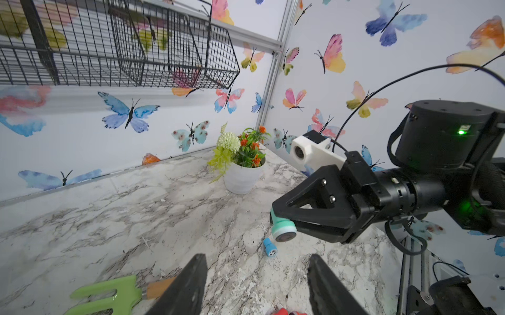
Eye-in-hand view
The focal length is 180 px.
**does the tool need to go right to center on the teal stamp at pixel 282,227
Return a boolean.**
true

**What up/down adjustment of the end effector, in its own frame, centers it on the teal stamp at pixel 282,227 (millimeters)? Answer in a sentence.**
The gripper's vertical error to the teal stamp at pixel 282,227, expressed in its own frame, is 37 mm down.

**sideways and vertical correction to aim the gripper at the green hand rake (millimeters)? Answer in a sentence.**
Jog 220 mm to the left and 239 mm down.

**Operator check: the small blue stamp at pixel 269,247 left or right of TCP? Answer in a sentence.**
The answer is right.

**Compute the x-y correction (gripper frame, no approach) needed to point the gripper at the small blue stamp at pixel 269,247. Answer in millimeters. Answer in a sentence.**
The sideways and vertical offset from the gripper's axis to the small blue stamp at pixel 269,247 is 35 mm to the right and 281 mm down.

